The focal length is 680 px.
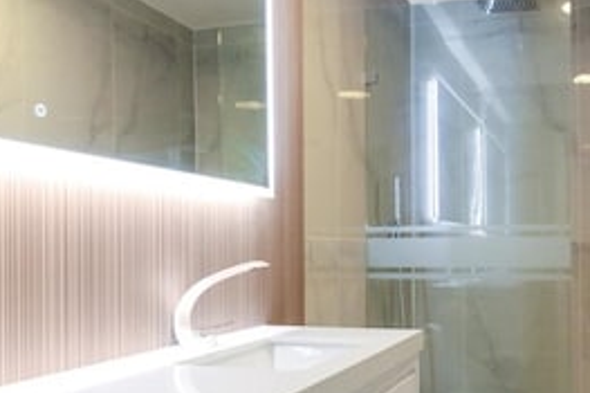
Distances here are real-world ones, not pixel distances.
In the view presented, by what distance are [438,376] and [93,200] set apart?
6.81 ft

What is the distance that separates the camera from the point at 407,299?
9.71ft

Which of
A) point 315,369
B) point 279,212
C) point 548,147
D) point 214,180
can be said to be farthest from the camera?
point 548,147

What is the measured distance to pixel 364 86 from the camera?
9.20ft

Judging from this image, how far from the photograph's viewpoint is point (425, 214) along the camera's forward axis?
3.07m

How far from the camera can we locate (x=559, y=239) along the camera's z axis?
114 inches

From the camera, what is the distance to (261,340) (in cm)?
161

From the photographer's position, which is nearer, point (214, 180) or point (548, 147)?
point (214, 180)

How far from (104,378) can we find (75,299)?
209mm

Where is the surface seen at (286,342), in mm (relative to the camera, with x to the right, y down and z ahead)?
(-18, 356, 1620)

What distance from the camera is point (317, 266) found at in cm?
228

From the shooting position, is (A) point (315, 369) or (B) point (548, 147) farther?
(B) point (548, 147)

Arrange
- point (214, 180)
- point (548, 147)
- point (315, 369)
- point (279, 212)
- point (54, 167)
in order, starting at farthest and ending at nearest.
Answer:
1. point (548, 147)
2. point (279, 212)
3. point (214, 180)
4. point (54, 167)
5. point (315, 369)

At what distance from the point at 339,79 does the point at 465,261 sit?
3.37 feet

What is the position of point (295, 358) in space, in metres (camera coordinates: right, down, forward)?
(0.00, 0.39, 1.60)

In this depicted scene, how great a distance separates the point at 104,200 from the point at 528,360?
2.16 meters

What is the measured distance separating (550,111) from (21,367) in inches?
98.3

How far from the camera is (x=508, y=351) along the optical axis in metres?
2.91

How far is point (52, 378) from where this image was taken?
3.99 feet

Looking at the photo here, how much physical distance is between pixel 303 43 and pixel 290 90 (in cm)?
21

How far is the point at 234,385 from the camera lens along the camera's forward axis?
100 centimetres

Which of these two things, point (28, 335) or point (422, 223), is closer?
point (28, 335)

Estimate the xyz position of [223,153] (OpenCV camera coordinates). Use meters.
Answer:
(-0.17, -0.10, 1.79)
